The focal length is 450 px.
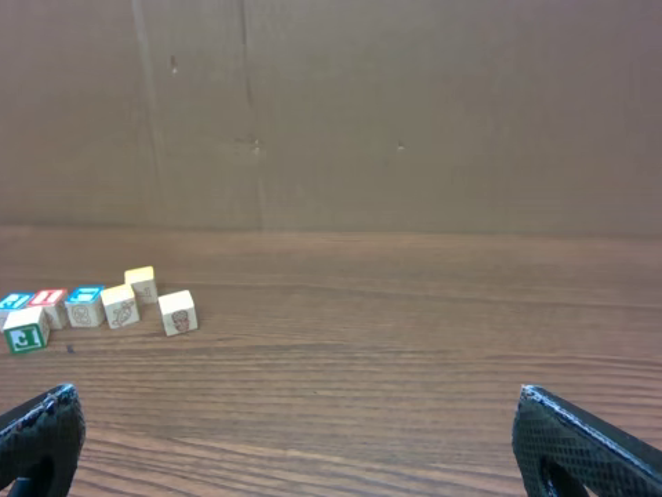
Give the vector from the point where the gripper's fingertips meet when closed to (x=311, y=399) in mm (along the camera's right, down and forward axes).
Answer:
(-8, 83, 255)

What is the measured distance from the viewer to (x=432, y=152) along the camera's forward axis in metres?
0.584

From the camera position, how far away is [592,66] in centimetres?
52.5

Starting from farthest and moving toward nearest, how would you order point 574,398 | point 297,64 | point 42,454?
1. point 297,64
2. point 574,398
3. point 42,454

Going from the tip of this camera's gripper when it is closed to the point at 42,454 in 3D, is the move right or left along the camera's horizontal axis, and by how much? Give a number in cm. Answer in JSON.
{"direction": "left", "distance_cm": 4.5}

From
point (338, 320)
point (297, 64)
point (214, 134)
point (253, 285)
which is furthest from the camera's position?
point (214, 134)

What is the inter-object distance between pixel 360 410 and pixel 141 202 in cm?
48.3

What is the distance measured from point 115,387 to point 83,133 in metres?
0.425

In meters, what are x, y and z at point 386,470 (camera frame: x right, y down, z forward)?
(0.036, 0.143, 0.293)

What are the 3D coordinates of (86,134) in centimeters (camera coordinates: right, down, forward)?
(-35.6, -16.6, 62.0)

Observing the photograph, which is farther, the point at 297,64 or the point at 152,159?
the point at 152,159

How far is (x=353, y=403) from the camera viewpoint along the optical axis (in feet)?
1.131

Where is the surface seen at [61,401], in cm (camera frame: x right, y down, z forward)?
(-5.3, 3.0, 8.3)

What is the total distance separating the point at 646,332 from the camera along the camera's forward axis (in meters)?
0.424

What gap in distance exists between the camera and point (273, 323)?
1.449ft

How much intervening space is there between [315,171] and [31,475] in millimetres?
552

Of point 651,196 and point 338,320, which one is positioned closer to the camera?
point 338,320

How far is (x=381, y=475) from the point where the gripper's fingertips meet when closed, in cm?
22.8

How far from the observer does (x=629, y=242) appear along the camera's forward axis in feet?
1.929

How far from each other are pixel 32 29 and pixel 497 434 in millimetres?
712

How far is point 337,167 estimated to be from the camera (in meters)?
0.603

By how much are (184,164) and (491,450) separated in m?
0.515

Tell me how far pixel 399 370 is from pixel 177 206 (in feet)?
1.405

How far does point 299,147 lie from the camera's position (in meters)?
0.597

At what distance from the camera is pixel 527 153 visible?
22.55 inches

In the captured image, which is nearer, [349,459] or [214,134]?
[349,459]

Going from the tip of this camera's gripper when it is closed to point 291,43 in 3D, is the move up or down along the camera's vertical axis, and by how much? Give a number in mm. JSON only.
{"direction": "up", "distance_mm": 285}
